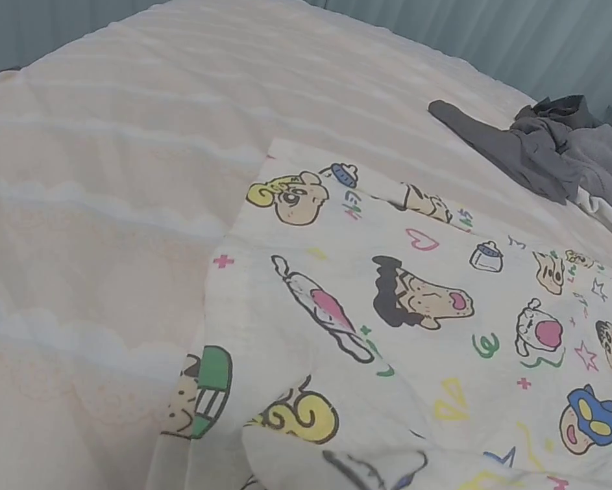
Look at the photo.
Query: Checking: how far is point (x=233, y=172) from my camera right now, in m? Answer in a sentence.
Result: It's roughly 0.212 metres from the lens.
Query: Camera distance of point (x=266, y=111), in m? Answer in a sentence.
Result: It's about 0.288 metres away.
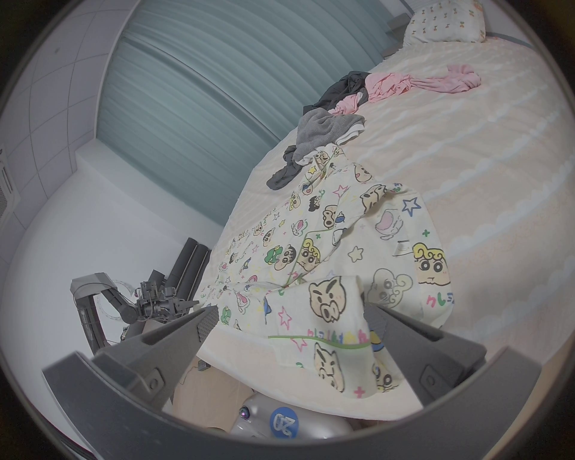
Query: Checking: how far is point (x=347, y=220) from my camera right now, in m? Answer in a sentence.
Result: It's roughly 0.208 metres from the lens.
Query: Camera distance of point (x=293, y=373), in m? Answer in a sentence.
Result: It's about 0.151 metres away.
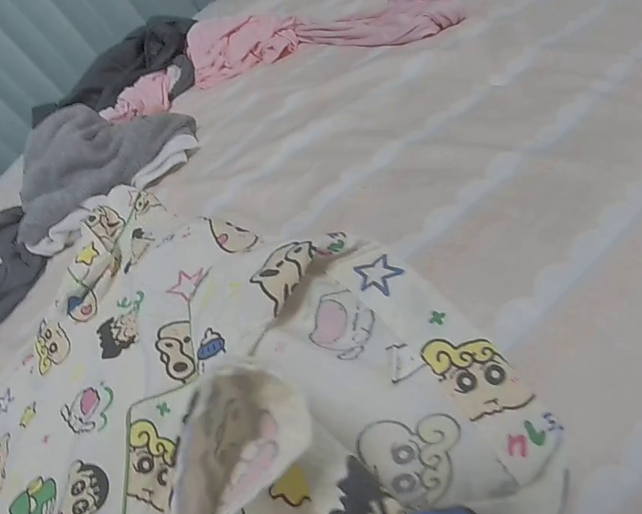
Query: Checking: how far is point (x=440, y=111) from my camera right now, in m? Answer in a sentence.
Result: It's roughly 0.325 metres from the lens.
Query: Camera distance of point (x=533, y=202), in m? Answer in a sentence.
Result: It's about 0.234 metres away.
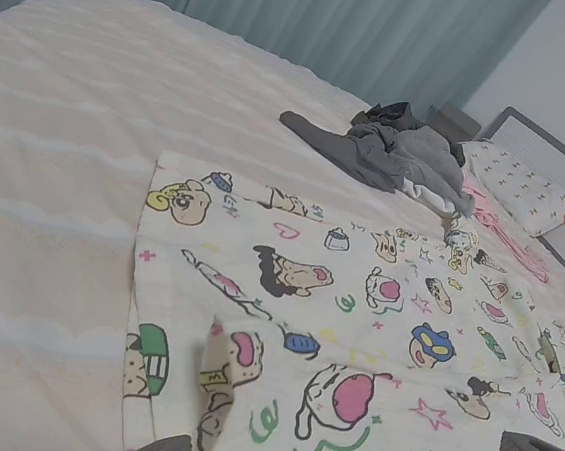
Query: Checking: how far is point (x=132, y=145) from my camera right now, in m? Answer in a sentence.
Result: It's roughly 0.265 metres from the lens.
Query: Camera distance of point (x=227, y=143), in m? Answer in a sentence.
Result: It's about 0.353 metres away.
